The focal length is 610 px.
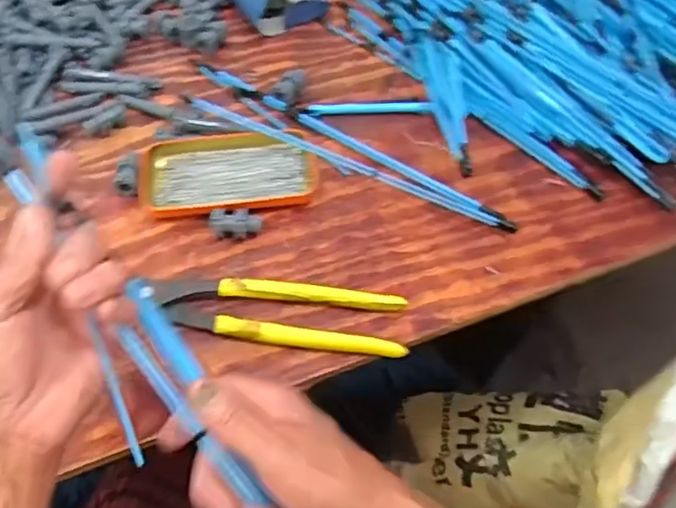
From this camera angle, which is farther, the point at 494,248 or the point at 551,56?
the point at 551,56

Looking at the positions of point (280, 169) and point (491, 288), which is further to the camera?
point (280, 169)

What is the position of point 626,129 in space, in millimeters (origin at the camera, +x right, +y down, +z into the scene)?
(236, -105, 543)

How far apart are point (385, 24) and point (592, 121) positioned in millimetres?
235

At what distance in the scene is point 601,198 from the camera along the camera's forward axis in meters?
0.532

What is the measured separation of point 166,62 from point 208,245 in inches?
10.24

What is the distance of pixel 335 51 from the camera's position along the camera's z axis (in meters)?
0.635

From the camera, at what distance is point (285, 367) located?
1.399 ft

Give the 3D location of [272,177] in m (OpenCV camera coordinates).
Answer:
(-0.059, -0.068, 0.530)

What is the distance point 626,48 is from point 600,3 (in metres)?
0.059

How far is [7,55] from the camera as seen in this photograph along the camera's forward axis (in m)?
0.574

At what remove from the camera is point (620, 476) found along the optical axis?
494mm

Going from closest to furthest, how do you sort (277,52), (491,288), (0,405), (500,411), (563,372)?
(0,405)
(491,288)
(277,52)
(500,411)
(563,372)

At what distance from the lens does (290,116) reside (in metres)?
0.574

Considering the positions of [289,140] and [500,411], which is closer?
[289,140]

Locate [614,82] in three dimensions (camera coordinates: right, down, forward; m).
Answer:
(0.232, -0.147, 0.553)

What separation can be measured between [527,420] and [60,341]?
67.2 cm

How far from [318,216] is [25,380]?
0.278m

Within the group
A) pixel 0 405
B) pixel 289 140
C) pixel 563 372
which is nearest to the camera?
pixel 0 405

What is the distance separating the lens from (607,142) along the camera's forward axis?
0.542m

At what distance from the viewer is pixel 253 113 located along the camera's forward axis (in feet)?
1.906

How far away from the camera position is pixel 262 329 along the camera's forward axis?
0.433 metres

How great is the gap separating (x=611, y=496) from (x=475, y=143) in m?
0.298
